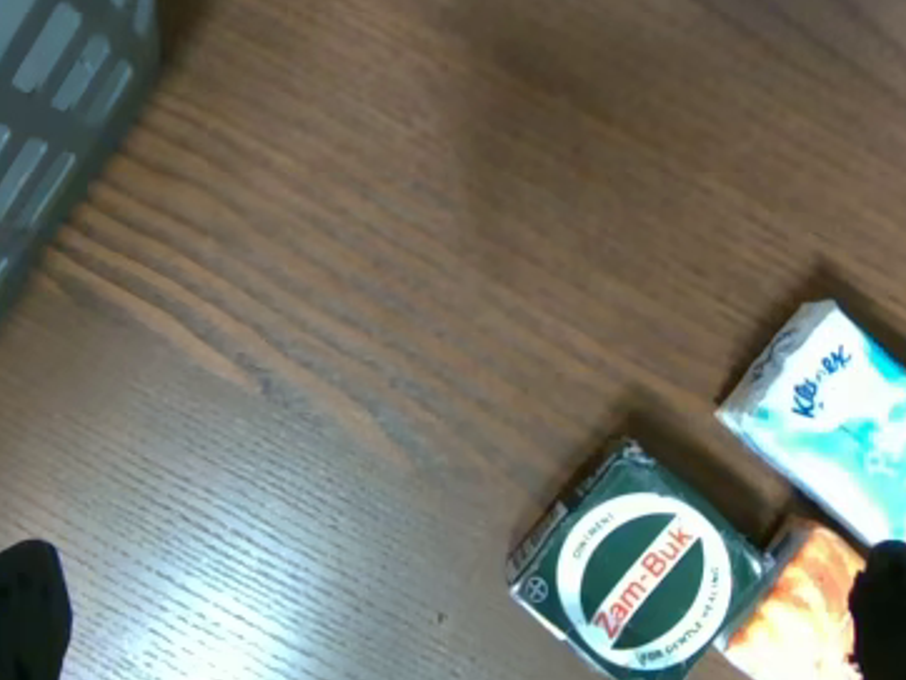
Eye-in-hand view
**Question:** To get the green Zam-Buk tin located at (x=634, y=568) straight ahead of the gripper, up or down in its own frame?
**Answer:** In the tool frame, the vertical direction toward the green Zam-Buk tin located at (x=634, y=568) is down.

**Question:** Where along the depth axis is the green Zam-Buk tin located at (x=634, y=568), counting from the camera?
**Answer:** The distance from the camera to the green Zam-Buk tin is 26.1 centimetres.

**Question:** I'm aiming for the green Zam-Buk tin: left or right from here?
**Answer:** In this image, the green Zam-Buk tin sits on the gripper's right.

